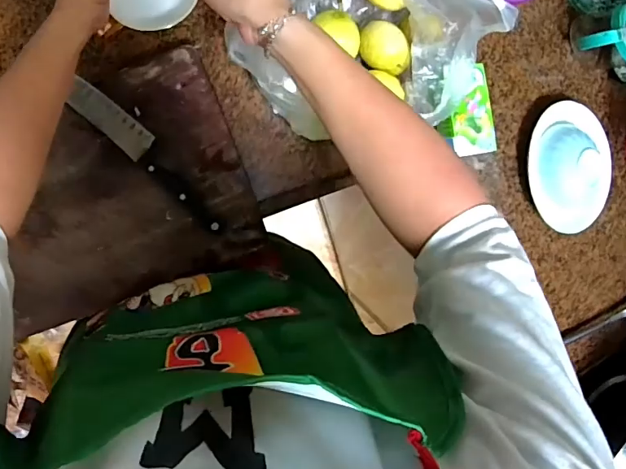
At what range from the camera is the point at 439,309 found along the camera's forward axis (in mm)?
327

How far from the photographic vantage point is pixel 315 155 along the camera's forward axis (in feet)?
1.93

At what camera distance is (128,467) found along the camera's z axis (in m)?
0.20

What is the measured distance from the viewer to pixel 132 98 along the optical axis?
0.49 metres

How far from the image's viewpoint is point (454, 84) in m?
0.51

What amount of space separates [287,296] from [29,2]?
447 mm

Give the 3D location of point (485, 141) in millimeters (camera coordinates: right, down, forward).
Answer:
(217, -110, 582)

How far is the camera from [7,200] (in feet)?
0.98

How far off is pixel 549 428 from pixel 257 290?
25.3 cm

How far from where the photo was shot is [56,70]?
33.5 cm

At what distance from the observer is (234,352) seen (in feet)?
0.97

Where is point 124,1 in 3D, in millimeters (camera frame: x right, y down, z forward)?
(-188, -256, 470)

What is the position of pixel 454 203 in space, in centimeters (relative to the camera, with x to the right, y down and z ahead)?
(10.4, -2.2, 35.2)

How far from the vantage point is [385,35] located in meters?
0.53

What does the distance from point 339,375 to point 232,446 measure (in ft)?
0.22
